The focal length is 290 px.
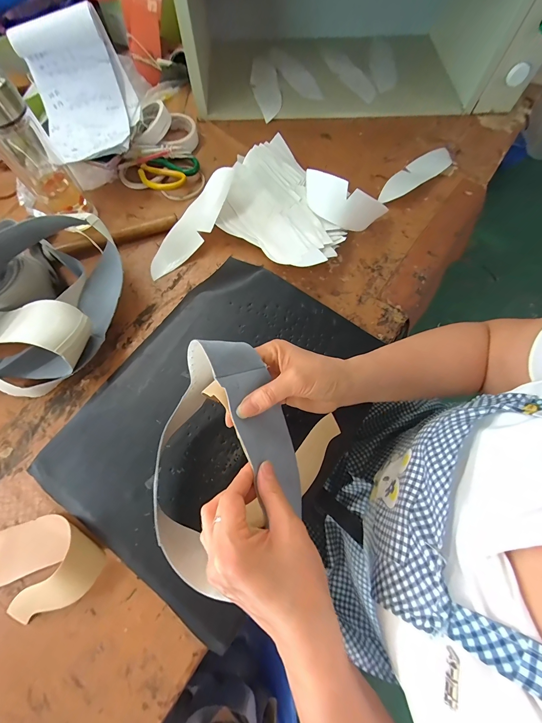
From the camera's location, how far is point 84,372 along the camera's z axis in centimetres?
41.8

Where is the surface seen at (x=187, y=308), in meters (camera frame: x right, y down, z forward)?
(-0.127, -0.081, 0.434)

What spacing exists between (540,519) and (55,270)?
2.071 feet

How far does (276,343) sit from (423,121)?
0.621 metres

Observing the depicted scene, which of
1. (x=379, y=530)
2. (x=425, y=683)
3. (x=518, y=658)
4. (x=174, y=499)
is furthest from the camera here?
(x=174, y=499)

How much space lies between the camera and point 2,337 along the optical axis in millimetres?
356

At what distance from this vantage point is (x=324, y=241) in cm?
46.3

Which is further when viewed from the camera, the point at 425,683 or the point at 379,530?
the point at 379,530

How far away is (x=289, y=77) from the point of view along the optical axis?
658 millimetres

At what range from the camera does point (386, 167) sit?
0.576 meters

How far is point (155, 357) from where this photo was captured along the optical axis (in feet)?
1.332

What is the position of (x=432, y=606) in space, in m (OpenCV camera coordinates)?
(0.109, 0.166, 0.194)

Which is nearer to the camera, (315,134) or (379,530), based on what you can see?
(379,530)

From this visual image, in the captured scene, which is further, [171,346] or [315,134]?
[315,134]

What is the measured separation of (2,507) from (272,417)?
0.363 m

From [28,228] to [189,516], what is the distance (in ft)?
1.365

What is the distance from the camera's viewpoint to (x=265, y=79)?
619 millimetres

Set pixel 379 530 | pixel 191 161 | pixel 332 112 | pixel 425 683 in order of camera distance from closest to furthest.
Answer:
pixel 425 683 < pixel 379 530 < pixel 191 161 < pixel 332 112

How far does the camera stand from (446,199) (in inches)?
20.82

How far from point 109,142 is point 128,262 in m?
0.205

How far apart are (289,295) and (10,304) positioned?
38.8 cm

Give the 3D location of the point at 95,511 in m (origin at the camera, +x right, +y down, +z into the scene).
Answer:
(-0.208, 0.177, 0.340)

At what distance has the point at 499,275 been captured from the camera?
122.9cm
